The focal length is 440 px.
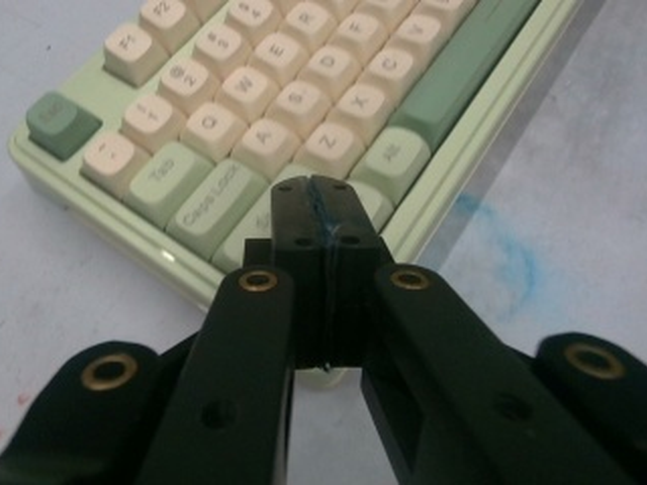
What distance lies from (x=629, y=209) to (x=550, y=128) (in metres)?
0.040

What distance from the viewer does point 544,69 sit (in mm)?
185

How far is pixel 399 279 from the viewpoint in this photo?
82mm

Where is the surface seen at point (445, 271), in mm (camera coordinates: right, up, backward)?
(41, -10, -151)

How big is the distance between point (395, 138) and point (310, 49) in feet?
0.165

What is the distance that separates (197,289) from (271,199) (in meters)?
0.042

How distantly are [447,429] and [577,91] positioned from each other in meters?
0.170

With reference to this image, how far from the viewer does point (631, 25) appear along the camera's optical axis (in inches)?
7.59

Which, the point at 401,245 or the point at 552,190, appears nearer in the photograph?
the point at 401,245

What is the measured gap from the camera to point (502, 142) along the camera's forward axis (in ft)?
0.563

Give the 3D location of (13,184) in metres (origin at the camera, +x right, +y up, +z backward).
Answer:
(-0.132, 0.025, -0.175)

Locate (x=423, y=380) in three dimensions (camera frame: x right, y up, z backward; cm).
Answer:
(1.4, -1.9, -6.3)

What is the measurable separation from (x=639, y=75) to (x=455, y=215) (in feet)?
0.316

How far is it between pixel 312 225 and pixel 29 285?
12.5 centimetres

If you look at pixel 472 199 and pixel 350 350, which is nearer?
pixel 350 350

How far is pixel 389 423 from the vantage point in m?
0.077

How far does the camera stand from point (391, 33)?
0.164 metres

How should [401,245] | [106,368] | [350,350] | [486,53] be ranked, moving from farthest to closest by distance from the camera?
[486,53] > [401,245] > [350,350] > [106,368]

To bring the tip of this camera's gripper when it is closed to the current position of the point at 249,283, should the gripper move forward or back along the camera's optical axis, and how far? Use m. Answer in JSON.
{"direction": "back", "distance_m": 0.029}

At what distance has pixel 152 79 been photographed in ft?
0.511

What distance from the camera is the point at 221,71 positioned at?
0.502 ft

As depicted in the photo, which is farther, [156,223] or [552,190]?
[552,190]

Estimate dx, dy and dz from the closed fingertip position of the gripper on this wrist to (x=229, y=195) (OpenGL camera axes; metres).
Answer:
(-0.024, 0.010, -0.025)

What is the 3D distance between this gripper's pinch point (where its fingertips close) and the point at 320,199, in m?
0.008

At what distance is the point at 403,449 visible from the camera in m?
0.072

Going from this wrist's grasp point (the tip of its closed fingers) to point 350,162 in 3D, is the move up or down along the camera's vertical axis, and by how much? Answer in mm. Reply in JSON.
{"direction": "up", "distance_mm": 21}

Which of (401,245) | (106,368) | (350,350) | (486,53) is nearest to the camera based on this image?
(106,368)
